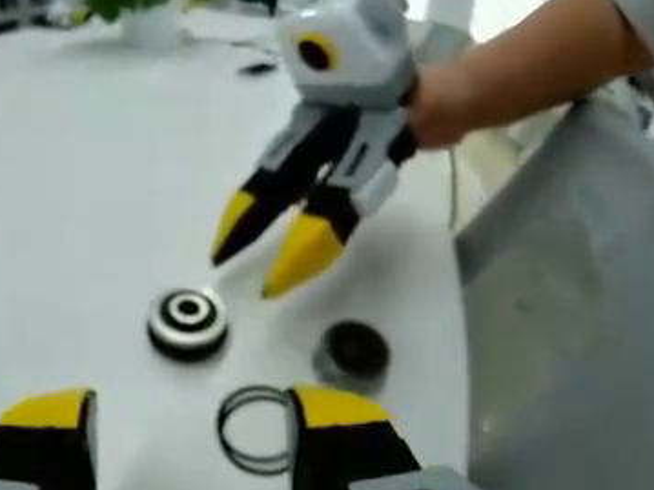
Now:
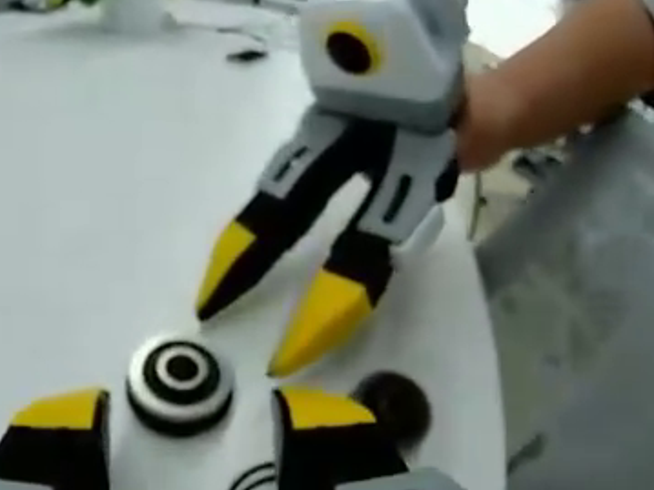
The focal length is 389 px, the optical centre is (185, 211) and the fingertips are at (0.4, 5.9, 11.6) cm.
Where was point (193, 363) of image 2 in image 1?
[197, 305]
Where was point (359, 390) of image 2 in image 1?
[329, 334]
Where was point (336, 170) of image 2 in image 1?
[320, 150]
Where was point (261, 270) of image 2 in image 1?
[261, 227]
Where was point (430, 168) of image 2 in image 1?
[384, 136]
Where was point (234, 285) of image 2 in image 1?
[239, 237]
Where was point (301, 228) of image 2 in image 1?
[293, 197]
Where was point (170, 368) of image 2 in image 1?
[179, 307]
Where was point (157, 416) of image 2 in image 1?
[168, 343]
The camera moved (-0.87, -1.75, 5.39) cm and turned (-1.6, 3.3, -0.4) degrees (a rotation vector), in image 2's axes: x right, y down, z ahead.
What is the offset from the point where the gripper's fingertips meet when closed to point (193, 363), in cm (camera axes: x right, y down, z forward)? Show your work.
In image 1: (197, 305)
Lens distortion: too large to triangulate
Estimated depth ≈ 14.6 cm
Right of the camera ≈ 0.3 cm
Down from the camera ≈ 6.0 cm
From the fingertips = (right, down, depth) − fingertips = (0.3, 6.0, 14.6) − (0.4, 5.9, 11.6) = (-0.1, 0.1, 3.0) cm
Between the fingers? no
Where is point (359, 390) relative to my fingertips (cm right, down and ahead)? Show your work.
In image 1: (329, 334)
Lens distortion: too large to triangulate
Estimated depth ≈ 14.0 cm
Right of the camera ≈ 7.4 cm
Down from the camera ≈ 7.6 cm
From the fingertips = (right, down, depth) − fingertips = (7.4, 7.6, 14.0) − (0.4, 5.9, 11.6) = (7.0, 1.7, 2.4) cm
Between the fingers? no
